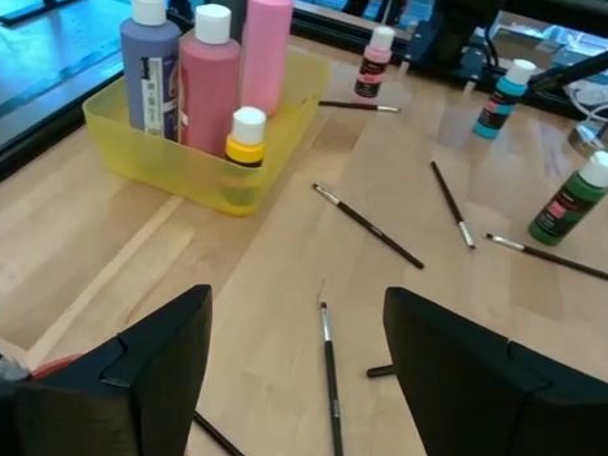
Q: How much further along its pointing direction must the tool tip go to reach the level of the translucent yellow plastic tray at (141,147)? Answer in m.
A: 0.287 metres
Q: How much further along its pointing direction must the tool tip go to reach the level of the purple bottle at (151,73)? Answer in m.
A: 0.286 metres
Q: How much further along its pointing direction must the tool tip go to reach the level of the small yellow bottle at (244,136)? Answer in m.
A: 0.258 metres
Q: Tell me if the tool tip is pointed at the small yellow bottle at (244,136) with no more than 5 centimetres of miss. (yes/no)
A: yes
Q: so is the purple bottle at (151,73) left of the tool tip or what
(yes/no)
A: yes
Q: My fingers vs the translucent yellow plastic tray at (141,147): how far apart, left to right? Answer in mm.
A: 117 millimetres left
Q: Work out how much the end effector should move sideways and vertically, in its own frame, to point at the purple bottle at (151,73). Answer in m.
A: 0.103 metres left, 0.060 metres up
